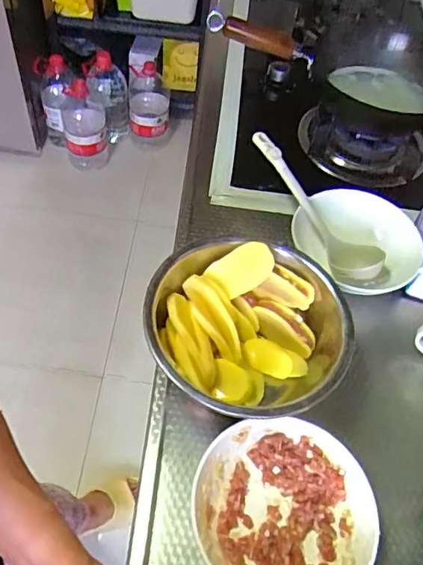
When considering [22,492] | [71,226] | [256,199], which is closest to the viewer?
[22,492]

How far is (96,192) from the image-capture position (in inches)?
72.13

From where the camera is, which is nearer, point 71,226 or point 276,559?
point 276,559

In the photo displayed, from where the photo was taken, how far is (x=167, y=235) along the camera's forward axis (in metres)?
1.809

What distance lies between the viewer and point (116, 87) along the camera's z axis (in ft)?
5.905

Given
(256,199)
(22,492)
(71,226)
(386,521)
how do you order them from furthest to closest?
(71,226)
(256,199)
(386,521)
(22,492)

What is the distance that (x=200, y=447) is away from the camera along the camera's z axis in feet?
1.866

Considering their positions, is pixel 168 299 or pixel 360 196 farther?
pixel 360 196

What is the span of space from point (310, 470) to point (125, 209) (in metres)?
1.448

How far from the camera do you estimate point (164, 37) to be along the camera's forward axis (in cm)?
173.4

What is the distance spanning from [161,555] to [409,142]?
688 millimetres

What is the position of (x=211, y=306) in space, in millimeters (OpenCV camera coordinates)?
(0, 29, 617)

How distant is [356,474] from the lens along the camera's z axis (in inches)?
21.12

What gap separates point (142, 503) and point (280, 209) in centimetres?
46.8

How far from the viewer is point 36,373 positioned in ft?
4.487

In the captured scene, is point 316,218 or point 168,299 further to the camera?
point 316,218

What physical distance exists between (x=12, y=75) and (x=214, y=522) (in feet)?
5.462

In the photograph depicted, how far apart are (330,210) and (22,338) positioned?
3.794ft

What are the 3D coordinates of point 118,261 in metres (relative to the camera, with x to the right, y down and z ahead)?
(-0.321, -0.072, 1.720)

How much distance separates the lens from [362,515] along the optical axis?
0.520 meters

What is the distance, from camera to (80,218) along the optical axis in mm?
1809

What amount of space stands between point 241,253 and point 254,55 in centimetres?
44.9

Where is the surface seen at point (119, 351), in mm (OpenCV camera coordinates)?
(-269, 201, 1473)
